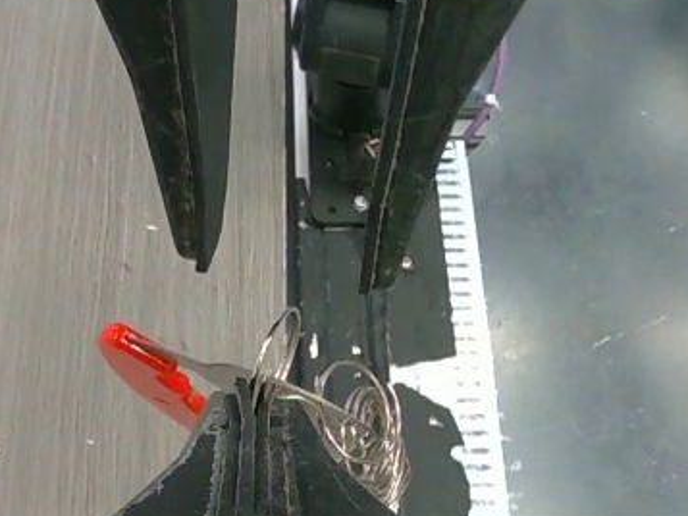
Q1. Of point (638, 29) and point (166, 499), is the latter farther from the camera? True or false?
A1. false

Q2. How far does point (683, 424) lie from the point of view of this shot (millimeters)?
A2. 509 mm

Q3. point (76, 291) or point (220, 4) nearer to camera
A3. point (220, 4)

Q4. i need the depth for point (542, 299)
[millimeters]
A4. 540 mm

Q5. What's the length of the vector from point (683, 424) to point (542, 299) (millimeters)?
A5. 121 mm

